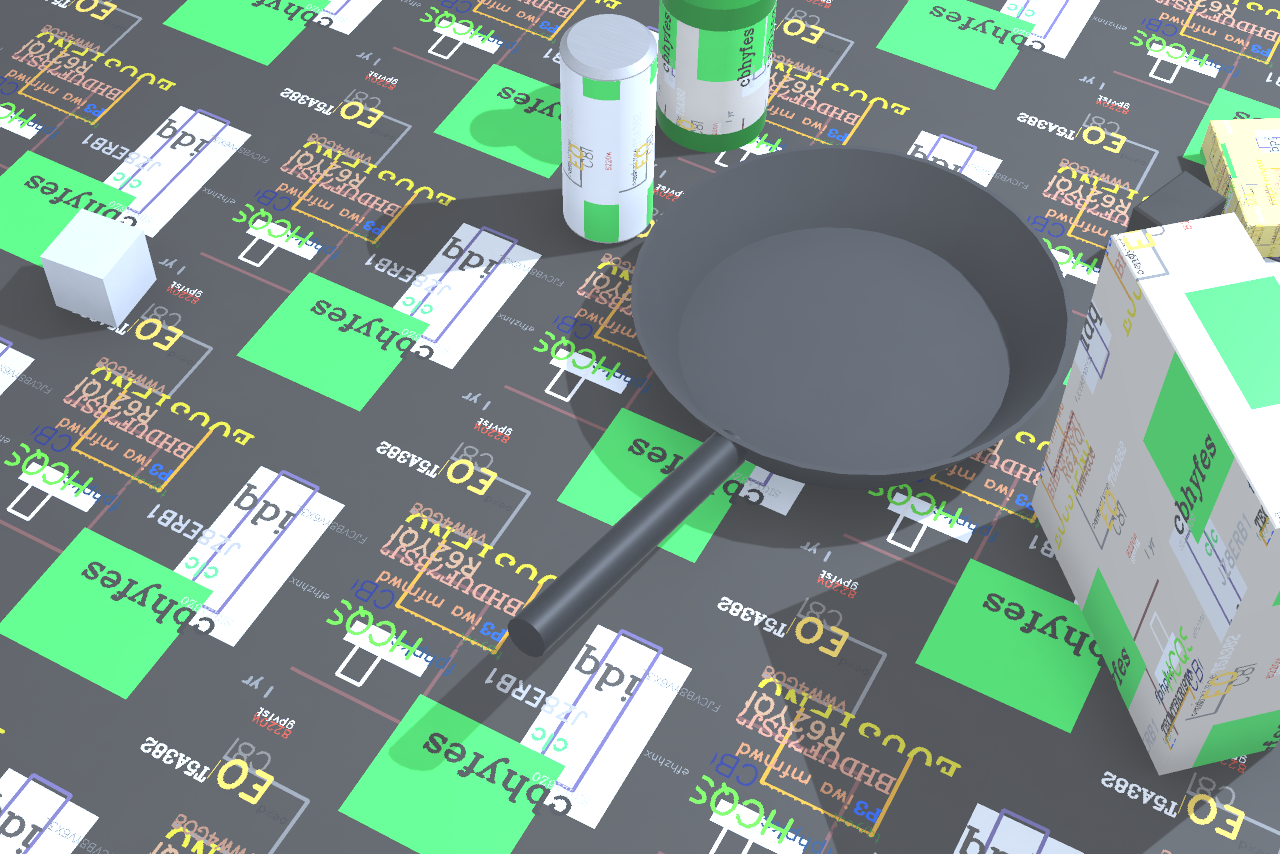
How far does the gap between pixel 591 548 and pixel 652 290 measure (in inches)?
7.84

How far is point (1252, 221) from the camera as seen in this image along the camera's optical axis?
1126 millimetres

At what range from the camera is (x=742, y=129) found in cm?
118.6

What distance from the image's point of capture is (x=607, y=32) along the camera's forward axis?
1059 mm

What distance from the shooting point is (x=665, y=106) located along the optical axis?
3.893ft

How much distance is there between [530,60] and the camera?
1.244 metres

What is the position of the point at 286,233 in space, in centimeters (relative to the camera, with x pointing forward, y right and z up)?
(114.7, -20.8, 11.4)

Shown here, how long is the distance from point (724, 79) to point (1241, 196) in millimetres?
309

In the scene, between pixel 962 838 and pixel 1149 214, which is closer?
pixel 962 838

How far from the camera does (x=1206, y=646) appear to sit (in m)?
0.856

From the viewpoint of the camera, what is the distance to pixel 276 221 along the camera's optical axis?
1153 mm

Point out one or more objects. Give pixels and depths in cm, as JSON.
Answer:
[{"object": "cube", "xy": [99, 267], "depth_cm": 107.3}, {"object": "box", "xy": [1177, 487], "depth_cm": 85.4}]

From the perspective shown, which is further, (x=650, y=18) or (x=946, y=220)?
(x=650, y=18)

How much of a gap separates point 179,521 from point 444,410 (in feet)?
0.503

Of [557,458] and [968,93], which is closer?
[557,458]

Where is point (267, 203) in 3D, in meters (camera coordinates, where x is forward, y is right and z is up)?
(1.162, -0.222, 0.133)

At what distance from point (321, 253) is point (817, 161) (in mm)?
294

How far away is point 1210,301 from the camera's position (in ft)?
2.779
